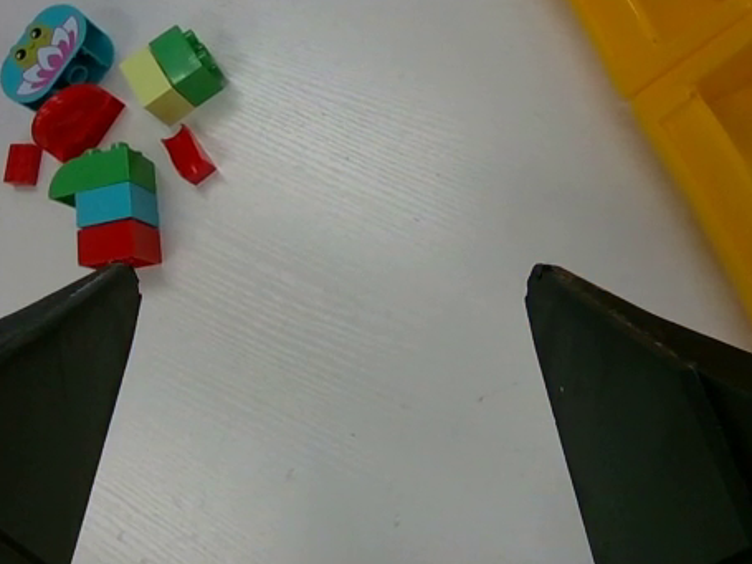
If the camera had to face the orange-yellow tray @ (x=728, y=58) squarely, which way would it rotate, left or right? right
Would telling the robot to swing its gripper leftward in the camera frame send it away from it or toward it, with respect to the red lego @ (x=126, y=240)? toward it
